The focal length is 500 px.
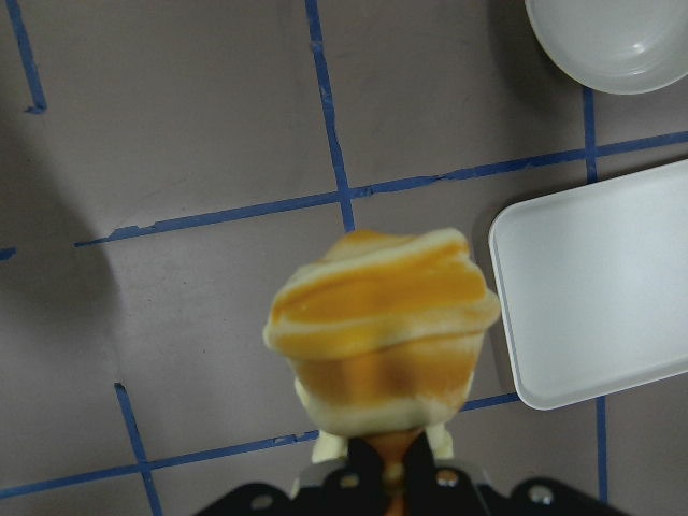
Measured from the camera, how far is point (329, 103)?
0.45 m

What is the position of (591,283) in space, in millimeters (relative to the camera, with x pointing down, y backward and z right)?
(25, -504, 247)

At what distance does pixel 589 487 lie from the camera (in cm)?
56.1

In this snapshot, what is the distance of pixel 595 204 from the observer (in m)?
0.48

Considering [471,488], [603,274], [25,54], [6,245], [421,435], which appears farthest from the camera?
[603,274]

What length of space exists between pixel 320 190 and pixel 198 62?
15.2 centimetres

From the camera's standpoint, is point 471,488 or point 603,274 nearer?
point 471,488

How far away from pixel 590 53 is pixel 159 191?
40.7 cm

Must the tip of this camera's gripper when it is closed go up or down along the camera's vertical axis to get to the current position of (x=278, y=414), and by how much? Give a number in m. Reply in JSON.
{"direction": "down", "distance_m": 0.102}

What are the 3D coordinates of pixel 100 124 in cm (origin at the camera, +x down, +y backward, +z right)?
(-11.6, -43.4, -21.3)

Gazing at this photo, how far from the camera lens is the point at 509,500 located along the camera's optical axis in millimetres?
111

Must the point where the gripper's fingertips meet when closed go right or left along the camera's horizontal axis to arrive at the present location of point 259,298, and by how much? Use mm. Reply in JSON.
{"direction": "left", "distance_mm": 95}

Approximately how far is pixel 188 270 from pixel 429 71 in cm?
28.5

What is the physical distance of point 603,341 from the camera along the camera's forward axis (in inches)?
20.45

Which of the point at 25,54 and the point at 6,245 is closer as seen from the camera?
the point at 25,54

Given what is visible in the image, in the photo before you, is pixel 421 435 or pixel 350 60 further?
pixel 350 60

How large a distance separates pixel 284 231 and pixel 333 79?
14.4 centimetres

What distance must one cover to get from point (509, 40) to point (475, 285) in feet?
1.28

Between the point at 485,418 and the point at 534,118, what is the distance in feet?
1.01

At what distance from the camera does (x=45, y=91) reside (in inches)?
16.73

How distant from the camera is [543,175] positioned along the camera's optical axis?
0.48 m

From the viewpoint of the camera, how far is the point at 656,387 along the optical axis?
0.54 metres

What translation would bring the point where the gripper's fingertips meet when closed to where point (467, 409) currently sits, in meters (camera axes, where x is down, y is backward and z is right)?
(0.101, -0.366, 0.115)

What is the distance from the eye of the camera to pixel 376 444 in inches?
5.13

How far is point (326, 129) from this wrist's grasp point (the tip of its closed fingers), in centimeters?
34.0

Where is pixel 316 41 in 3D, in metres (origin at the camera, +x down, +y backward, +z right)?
(-0.188, -0.434, -0.026)

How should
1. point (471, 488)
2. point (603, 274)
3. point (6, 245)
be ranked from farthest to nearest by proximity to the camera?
point (603, 274)
point (6, 245)
point (471, 488)
